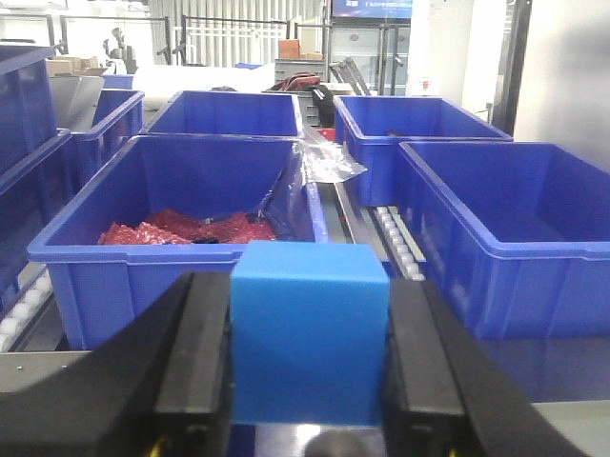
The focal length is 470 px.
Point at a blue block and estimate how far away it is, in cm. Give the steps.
Position in the image: (310, 342)
Edges: (307, 423), (310, 242)
Size in pixels = √((310 − 307)² + (423 − 242)²) = 181 px
Real size ≈ 4.2 cm
Depth = focal length × real size / size in pixels = 470 × 4.2 / 181 = 10.9 cm
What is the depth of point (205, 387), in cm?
7.8
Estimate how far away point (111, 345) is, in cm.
8.5
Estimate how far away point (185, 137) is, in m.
0.961
